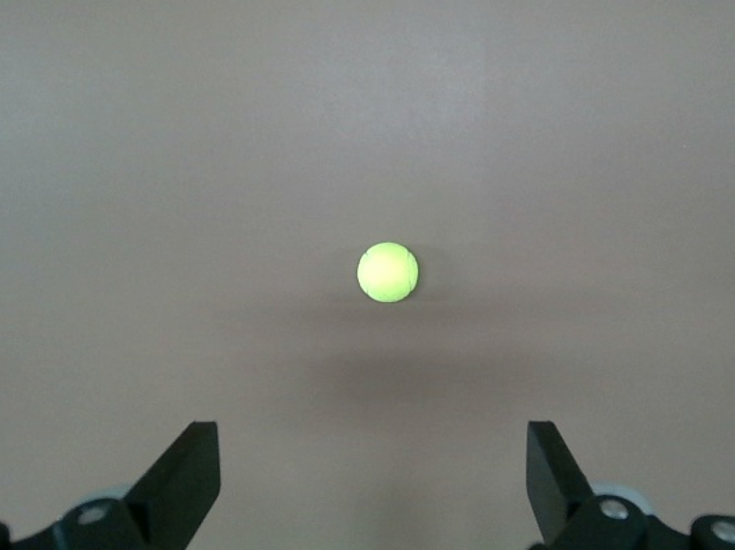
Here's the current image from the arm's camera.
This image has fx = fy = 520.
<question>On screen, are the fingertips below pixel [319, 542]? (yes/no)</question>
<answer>No.</answer>
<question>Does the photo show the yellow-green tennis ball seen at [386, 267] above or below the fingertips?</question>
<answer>Above.</answer>
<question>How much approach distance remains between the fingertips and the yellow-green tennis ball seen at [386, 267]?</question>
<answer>~39.8 cm.</answer>
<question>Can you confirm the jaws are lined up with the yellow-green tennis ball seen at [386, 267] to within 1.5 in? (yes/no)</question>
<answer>Yes.</answer>
